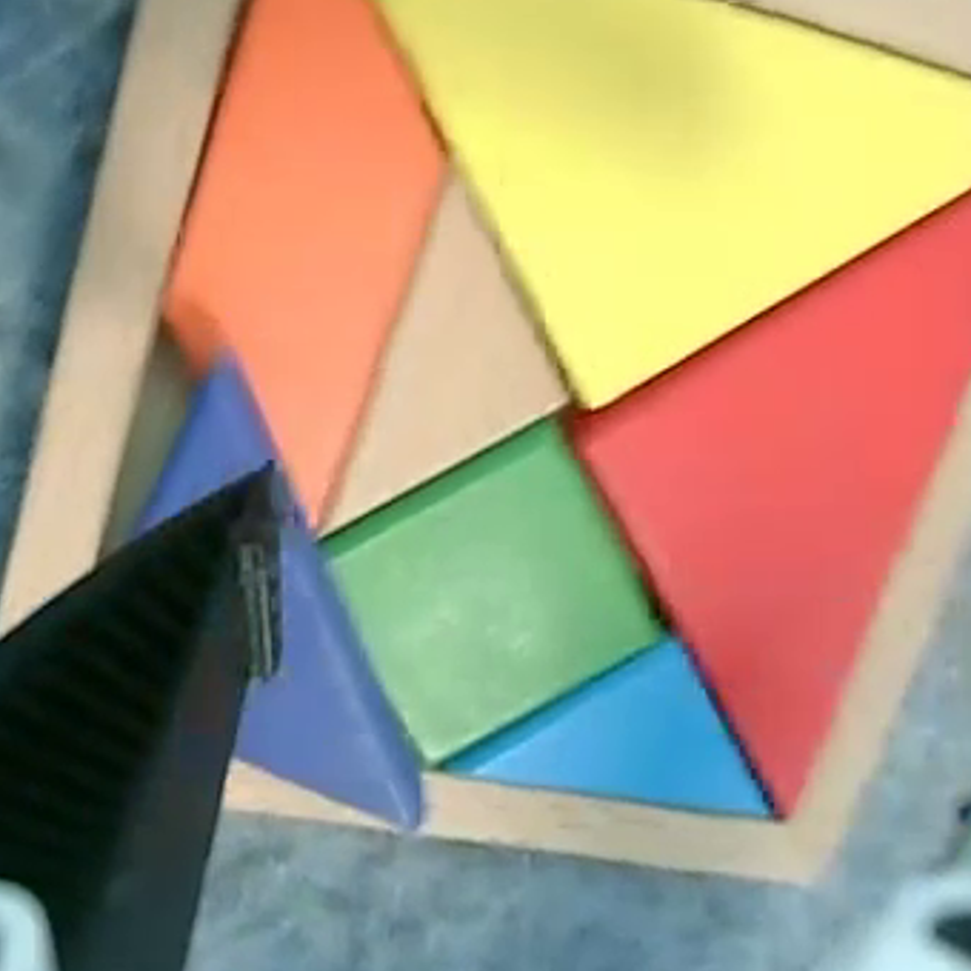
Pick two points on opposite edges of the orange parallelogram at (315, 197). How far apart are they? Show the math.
Real size ≈ 2.7 cm
Opposite edges: (201, 165), (426, 230)
Size in pixels = √((426 − 201)² + (230 − 165)²) = 234 px
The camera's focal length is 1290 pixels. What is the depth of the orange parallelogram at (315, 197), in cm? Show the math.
Distance = focal length × real size / size in pixels = 1290 × 2.7 / 234 = 14.9 cm
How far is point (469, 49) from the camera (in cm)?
14.4
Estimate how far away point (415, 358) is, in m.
0.153
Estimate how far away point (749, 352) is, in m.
0.159
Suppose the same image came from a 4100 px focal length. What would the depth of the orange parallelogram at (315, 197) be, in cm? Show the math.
Distance = focal length × real size / size in pixels = 4100 × 2.7 / 234 = 47.3 cm
